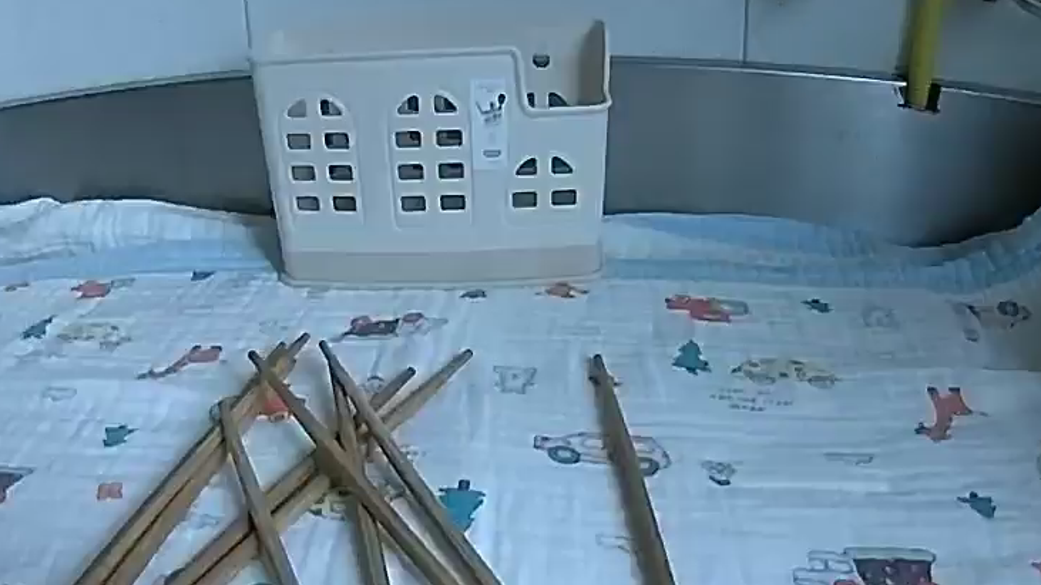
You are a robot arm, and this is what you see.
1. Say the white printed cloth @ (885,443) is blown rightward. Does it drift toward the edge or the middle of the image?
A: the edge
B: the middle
A
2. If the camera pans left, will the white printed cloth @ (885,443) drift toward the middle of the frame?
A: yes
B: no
B
